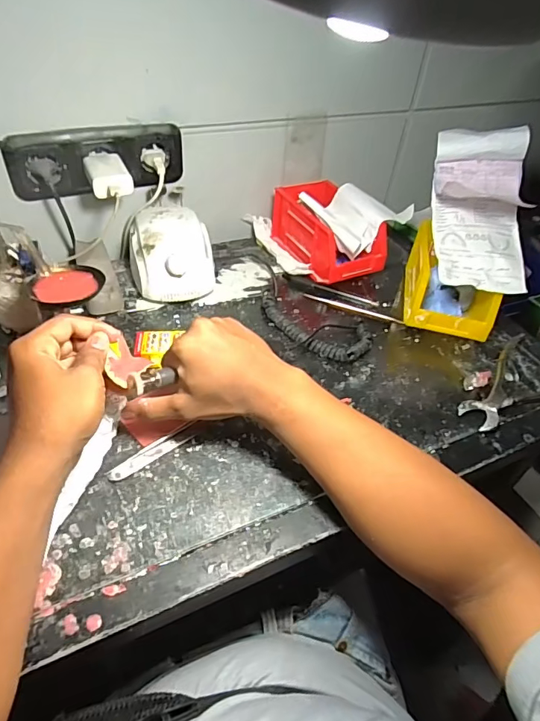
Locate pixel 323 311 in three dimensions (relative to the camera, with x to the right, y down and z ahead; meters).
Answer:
(0.074, -0.068, 0.634)

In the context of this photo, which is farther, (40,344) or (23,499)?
(40,344)

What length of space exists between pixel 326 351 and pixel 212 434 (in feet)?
0.57

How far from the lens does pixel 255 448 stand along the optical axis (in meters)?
0.46

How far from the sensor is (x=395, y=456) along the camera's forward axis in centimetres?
38.1

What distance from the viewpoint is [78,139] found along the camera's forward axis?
0.57 meters

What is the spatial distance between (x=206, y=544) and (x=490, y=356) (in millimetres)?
418

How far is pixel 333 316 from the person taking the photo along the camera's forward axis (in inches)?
24.87

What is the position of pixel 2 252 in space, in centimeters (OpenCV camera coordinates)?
(-29.7, -12.0, 50.7)

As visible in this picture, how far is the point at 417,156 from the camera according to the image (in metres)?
0.81

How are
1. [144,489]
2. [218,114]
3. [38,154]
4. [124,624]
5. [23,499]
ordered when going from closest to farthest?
[23,499] < [124,624] < [144,489] < [38,154] < [218,114]

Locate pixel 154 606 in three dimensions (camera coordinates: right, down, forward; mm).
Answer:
(-89, 188, 348)

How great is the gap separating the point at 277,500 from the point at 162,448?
0.400 ft

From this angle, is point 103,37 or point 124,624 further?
point 103,37

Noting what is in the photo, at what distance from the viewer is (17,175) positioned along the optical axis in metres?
0.56

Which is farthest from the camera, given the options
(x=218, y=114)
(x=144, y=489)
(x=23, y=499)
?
(x=218, y=114)

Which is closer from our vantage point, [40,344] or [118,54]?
[40,344]

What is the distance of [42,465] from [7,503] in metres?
0.03

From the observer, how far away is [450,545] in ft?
1.13

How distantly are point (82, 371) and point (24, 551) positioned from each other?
12.7 cm

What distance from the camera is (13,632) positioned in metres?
0.29

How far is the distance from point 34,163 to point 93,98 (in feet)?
0.35

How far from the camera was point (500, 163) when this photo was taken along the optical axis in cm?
58.0
